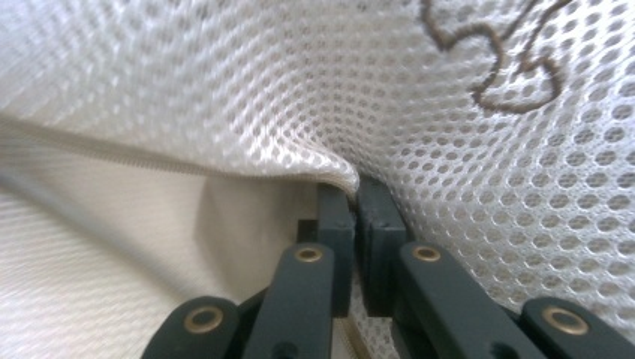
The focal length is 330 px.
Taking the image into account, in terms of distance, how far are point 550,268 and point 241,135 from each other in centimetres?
8.4

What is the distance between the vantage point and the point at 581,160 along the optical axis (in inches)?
2.89

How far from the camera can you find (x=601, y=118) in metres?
0.071

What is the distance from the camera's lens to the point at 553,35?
0.075 meters

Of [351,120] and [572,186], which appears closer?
[572,186]

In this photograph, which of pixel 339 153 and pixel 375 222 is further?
pixel 339 153

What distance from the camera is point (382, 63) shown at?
9.0 centimetres

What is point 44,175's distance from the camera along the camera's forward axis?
0.461 feet

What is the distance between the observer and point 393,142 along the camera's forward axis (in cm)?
9.9

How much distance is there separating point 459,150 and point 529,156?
0.66 inches

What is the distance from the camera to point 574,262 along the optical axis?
0.243 feet

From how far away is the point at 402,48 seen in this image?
86mm

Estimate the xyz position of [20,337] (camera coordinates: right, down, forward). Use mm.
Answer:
(-93, 50, 101)

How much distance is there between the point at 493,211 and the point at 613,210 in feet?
0.076

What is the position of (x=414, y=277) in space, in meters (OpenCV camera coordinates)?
(0.019, 0.019, 0.064)

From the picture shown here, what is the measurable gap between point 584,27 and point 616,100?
18 millimetres
